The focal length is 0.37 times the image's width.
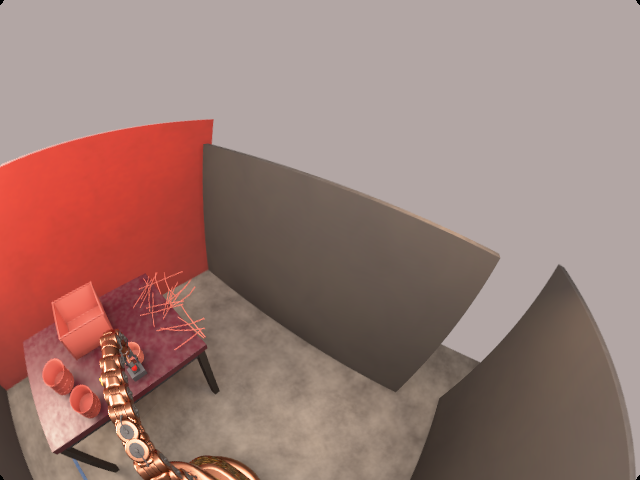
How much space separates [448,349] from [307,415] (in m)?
1.837

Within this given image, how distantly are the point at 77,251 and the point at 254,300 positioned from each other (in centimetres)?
189.4

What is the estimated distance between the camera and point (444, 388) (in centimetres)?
192.1

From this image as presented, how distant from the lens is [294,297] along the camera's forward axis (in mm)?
2098

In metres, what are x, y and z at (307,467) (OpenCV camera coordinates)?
(-0.093, 1.683, 1.199)

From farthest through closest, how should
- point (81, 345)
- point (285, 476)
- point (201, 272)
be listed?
1. point (201, 272)
2. point (285, 476)
3. point (81, 345)

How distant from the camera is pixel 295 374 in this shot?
192.7cm

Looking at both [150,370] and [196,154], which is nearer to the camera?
[150,370]

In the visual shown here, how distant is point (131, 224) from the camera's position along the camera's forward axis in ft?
5.628

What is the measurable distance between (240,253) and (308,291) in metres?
0.836

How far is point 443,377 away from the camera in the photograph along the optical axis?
2.043m

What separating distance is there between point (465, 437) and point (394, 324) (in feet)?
3.336

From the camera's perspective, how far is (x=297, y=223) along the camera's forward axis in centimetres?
176.6

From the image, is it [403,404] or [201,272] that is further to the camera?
[201,272]

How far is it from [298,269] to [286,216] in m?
0.448

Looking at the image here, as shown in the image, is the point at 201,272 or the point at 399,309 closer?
the point at 399,309

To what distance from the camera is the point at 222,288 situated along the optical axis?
266.0 centimetres

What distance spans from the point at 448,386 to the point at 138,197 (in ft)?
11.684

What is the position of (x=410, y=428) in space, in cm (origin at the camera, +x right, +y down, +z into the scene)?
(80.0, 166.6, 154.5)

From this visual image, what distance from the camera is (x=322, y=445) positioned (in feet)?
4.523

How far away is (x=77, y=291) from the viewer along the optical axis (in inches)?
39.04

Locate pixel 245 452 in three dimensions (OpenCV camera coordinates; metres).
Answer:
(-0.552, 1.575, 1.215)

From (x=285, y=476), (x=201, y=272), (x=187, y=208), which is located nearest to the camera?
(x=285, y=476)
